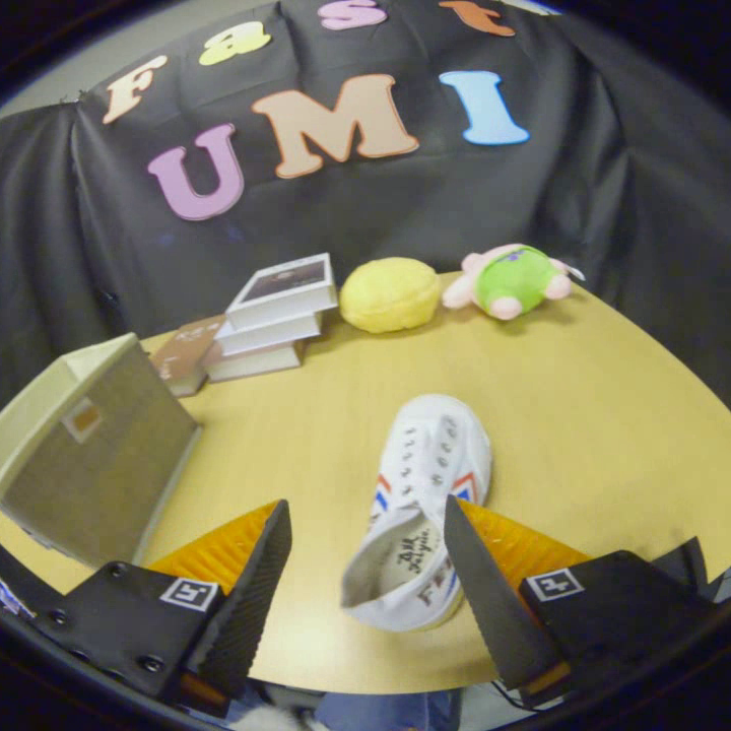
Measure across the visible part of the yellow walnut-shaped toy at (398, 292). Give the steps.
Physical span ≈ 16.5 cm
Edge pixels: (340, 301), (439, 287)
Span in pixels = √((439 − 340)² + (301 − 287)²) = 100 px
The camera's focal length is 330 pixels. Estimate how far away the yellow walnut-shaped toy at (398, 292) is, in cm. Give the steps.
Distance = focal length × physical span ÷ span in pixels = 330 × 16.5 ÷ 100 = 54.5 cm
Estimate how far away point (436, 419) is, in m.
0.284
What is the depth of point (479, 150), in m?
0.649
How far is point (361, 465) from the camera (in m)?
0.332
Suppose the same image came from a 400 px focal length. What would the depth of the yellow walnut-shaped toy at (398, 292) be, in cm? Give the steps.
Distance = focal length × physical span ÷ span in pixels = 400 × 16.5 ÷ 100 = 66.0 cm
